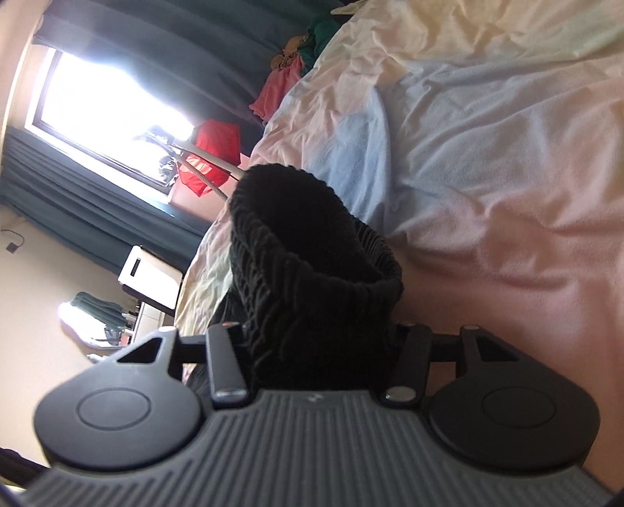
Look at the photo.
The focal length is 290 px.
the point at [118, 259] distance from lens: 201 cm.
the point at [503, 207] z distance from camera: 15 cm.
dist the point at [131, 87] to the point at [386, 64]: 185 cm.
